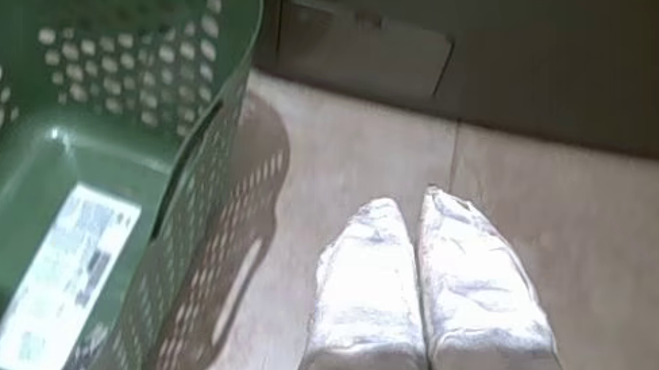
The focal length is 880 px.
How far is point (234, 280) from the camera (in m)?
0.859
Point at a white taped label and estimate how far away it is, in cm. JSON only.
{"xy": [81, 247], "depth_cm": 85.3}
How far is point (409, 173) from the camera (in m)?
0.929
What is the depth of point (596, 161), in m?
0.949
